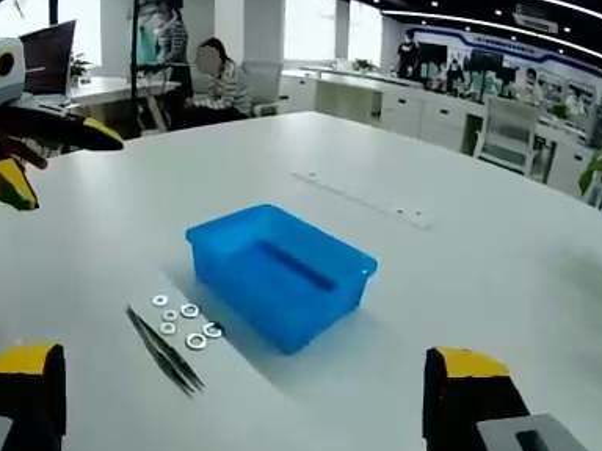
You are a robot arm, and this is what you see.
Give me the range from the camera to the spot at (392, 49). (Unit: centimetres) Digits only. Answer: 557.4
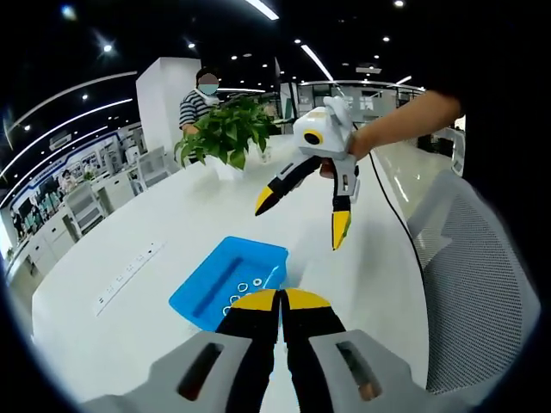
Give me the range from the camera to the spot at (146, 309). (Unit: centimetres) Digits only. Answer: 22.8
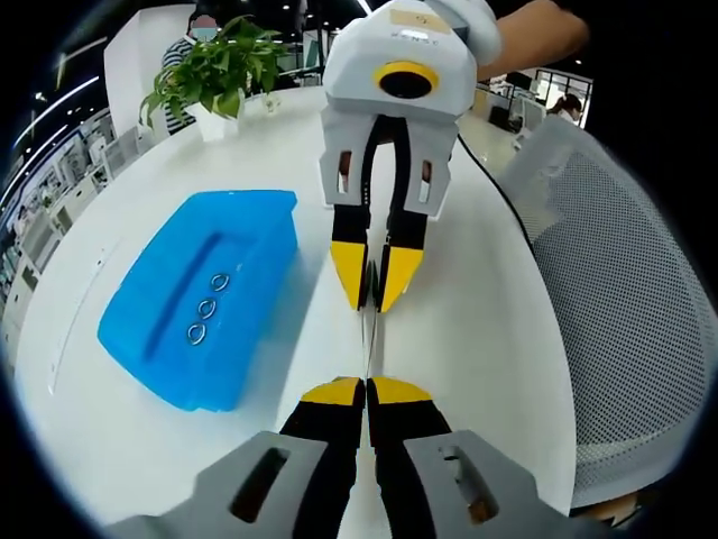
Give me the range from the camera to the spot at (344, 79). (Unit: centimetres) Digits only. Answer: 8.2
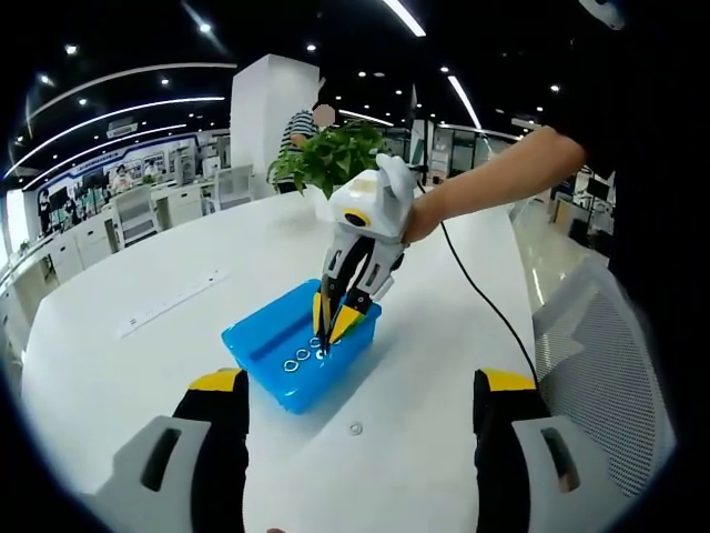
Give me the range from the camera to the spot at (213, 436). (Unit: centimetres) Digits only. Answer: 5.0
